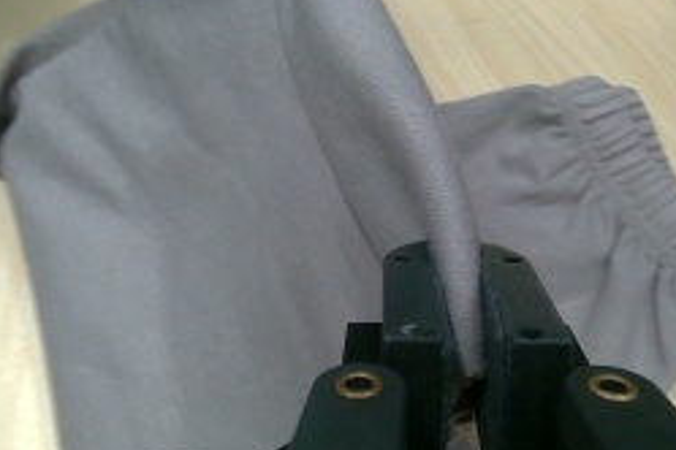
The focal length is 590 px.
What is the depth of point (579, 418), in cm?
6.6
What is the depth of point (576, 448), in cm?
6.6
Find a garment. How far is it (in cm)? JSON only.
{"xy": [191, 280], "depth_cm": 22.6}
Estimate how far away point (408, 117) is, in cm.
11.9
